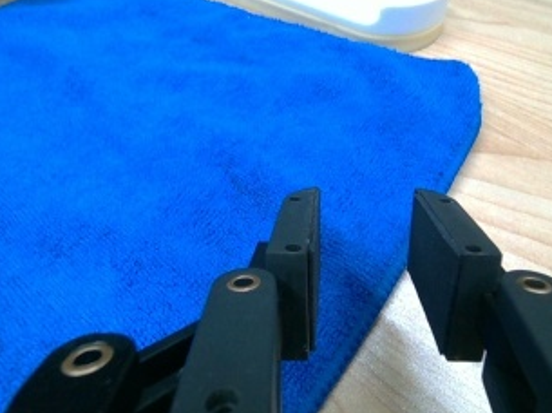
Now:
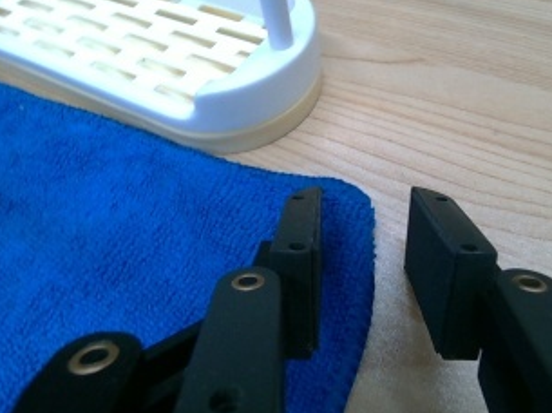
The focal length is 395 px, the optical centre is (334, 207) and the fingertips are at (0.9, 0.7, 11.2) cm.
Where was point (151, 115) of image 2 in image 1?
[343, 23]
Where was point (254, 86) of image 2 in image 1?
[416, 6]
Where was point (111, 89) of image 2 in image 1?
[316, 6]
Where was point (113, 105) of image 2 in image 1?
[314, 18]
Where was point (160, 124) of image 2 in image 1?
[348, 29]
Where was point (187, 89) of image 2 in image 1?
[369, 9]
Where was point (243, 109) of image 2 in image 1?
[405, 21]
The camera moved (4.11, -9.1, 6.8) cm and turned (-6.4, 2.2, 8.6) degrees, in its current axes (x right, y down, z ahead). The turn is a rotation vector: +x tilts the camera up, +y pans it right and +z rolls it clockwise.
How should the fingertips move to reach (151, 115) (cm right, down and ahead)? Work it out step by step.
Match in image 1: (343, 23)
Lens distortion: small
With the camera's turn undone = (343, 23) rotated by (6.4, -2.2, -8.6) degrees = (295, -32)
Shift in y = -32 − 115 = -147 px
Pixels from centre = -32 − 207 = -239 px
Depth = (focal length × move down − pixels from centre × move ahead) ÷ shift = (395 × (-9.1) − (-239) × 6.8) ÷ (-147) = (-3594.5 − (-1625.2)) ÷ (-147) = -1969.3 ÷ (-147) = 13.4 cm
Right of the camera = (x − centre x) × depth ÷ focal length = (151 − 334) × 13.4 ÷ 395 = -6.2 cm
Down from the camera = (y − centre y) × depth ÷ focal length = (115 − 207) × 13.4 ÷ 395 = -3.1 cm
Offset = (right, down, depth) − fingertips = (-6.2, -3.1, 13.4) − (0.9, 0.7, 11.2) = (-7.1, -3.8, 2.2) cm
Between the fingers? no
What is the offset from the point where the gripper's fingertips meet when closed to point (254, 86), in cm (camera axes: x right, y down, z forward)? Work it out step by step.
Match in image 1: (416, 6)
Lens distortion: small
With the camera's turn undone = (416, 6) rotated by (6.4, -2.2, -8.6) degrees = (369, -61)
Shift in y = -61 − 86 = -147 px
Pixels from centre = -61 − 207 = -268 px
Depth = (focal length × move down − pixels from centre × move ahead) ÷ shift = (395 × (-9.1) − (-268) × 6.8) ÷ (-147) = (-3594.5 − (-1822.4)) ÷ (-147) = -1772.1 ÷ (-147) = 12.1 cm
Right of the camera = (x − centre x) × depth ÷ focal length = (254 − 334) × 12.1 ÷ 395 = -2.5 cm
Down from the camera = (y − centre y) × depth ÷ focal length = (86 − 207) × 12.1 ÷ 395 = -3.7 cm
Offset = (right, down, depth) − fingertips = (-2.5, -3.7, 12.1) − (0.9, 0.7, 11.2) = (-3.4, -4.4, 0.9) cm
Between the fingers? no
